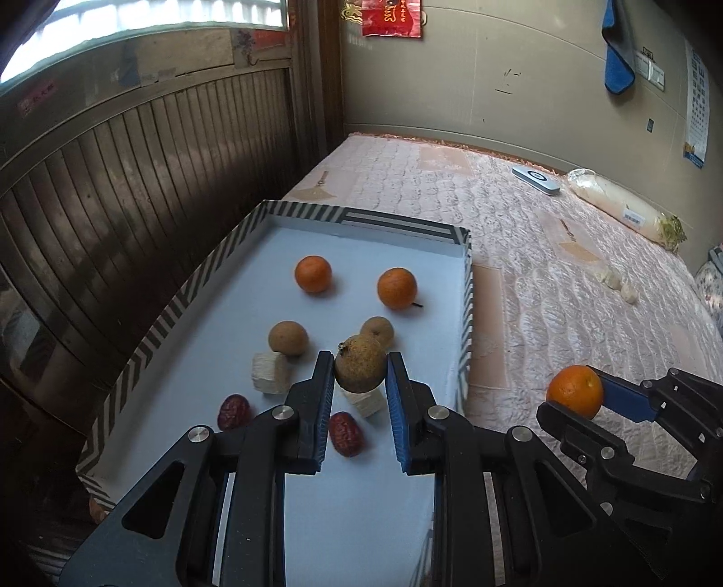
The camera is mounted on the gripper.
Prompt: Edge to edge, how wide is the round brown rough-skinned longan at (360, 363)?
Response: Approximately 0.021 metres

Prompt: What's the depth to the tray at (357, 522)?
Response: Approximately 0.121 metres

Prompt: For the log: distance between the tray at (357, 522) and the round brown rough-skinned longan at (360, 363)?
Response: Approximately 0.104 metres

